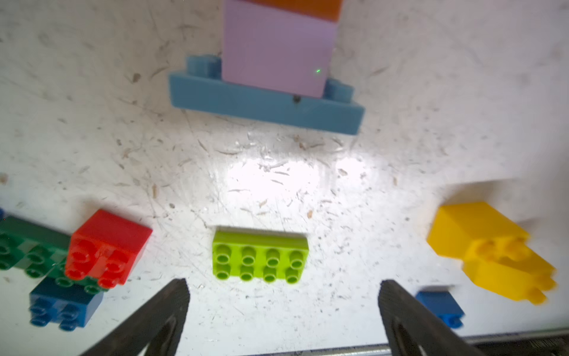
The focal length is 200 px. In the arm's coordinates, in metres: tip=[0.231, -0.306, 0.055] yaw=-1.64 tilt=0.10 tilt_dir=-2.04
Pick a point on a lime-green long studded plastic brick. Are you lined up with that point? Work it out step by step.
Lime-green long studded plastic brick: pixel (249, 255)
Going straight down, the gripper lands at: (277, 226)
Error right in the picture ≈ -0.018 m
Error up in the picture ≈ -0.010 m
Picture right, in the arm's axes = (cos(yaw), sin(yaw)) = (cos(-1.64), sin(-1.64)) = (-0.069, -0.998)
Picture up, in the arm's axes = (-sin(yaw), cos(yaw)) = (0.998, -0.069)
Move = error right * picture right + error up * picture up = -0.018 * (-0.069, -0.998) + (-0.010) * (0.998, -0.069) = (-0.009, 0.019) m
New position = tip + move = (0.231, -0.306) + (-0.009, 0.019) = (0.222, -0.287) m
Length of the move = sqrt((-0.009)^2 + 0.019^2) = 0.021 m
Lined up (within 0.02 m)? 0.021 >= 0.02, so no
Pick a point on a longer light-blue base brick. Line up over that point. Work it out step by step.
Longer light-blue base brick: pixel (200, 92)
Going straight down, the gripper lands at: (277, 226)
Error right in the picture ≈ -0.024 m
Error up in the picture ≈ 0.083 m
Picture right, in the arm's axes = (cos(yaw), sin(yaw)) = (cos(-1.64), sin(-1.64)) = (-0.069, -0.998)
Picture up, in the arm's axes = (-sin(yaw), cos(yaw)) = (0.998, -0.069)
Move = error right * picture right + error up * picture up = -0.024 * (-0.069, -0.998) + 0.083 * (0.998, -0.069) = (0.084, 0.018) m
New position = tip + move = (0.231, -0.306) + (0.084, 0.018) = (0.315, -0.288) m
Length of the move = sqrt(0.084^2 + 0.018^2) = 0.086 m
Already lined up (within 0.02 m)? 0.086 >= 0.02, so no
